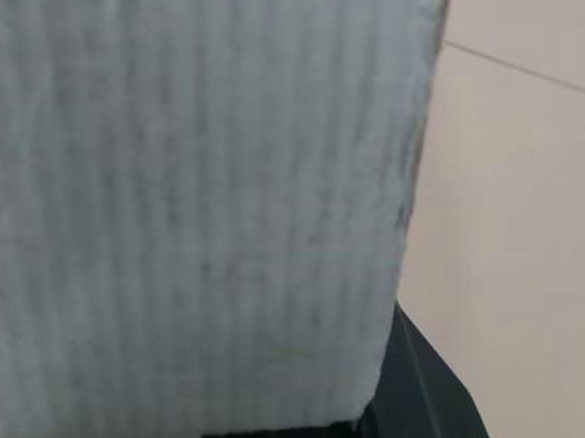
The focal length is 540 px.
[request] For pixel (x=133, y=338) and pixel (x=564, y=72), whose distance to the camera is larger?
[reply] pixel (x=564, y=72)
[request] What's the depth to pixel (x=102, y=401)? (Unit: mm) A rough figure will do.
[reply] 55
[request] Tell me how far into the scene pixel (x=413, y=418) sits, measured from the camera. (Unit: mm) A rough figure will do.
[reply] 61
[request] From this vantage point, how far off is pixel (x=261, y=382)? (Unit: mm) A rough figure will do.
[reply] 56
[request] Estimate how far from the lens pixel (x=330, y=435) is. (Unit: mm) A rough figure will do.
[reply] 61
